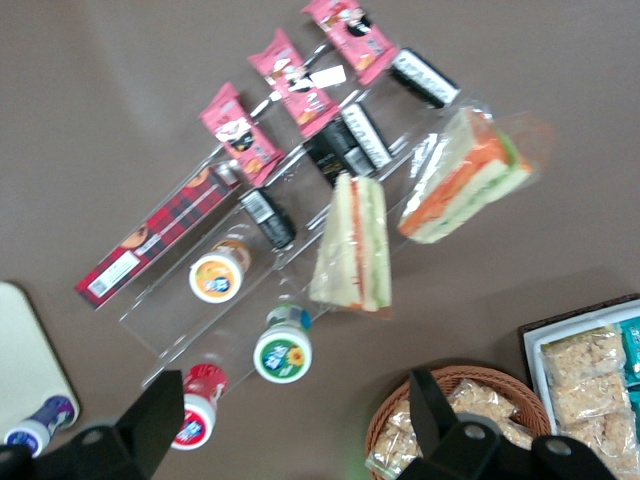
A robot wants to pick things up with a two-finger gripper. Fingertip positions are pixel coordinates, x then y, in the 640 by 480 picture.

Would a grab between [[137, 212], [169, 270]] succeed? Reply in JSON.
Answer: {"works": true}

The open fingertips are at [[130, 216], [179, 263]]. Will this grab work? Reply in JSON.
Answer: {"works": true}

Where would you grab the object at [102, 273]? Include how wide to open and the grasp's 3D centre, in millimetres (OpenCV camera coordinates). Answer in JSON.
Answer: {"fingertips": [[141, 218], [176, 255]], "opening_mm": 63, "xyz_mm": [-213, -5, 497]}

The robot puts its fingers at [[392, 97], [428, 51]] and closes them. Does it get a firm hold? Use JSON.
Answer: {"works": true}

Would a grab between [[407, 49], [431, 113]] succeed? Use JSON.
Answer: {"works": false, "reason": "blocked"}

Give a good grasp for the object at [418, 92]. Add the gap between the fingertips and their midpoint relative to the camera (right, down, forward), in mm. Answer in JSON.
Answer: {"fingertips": [[398, 109], [440, 53]], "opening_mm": 74, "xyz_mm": [106, -177, 427]}

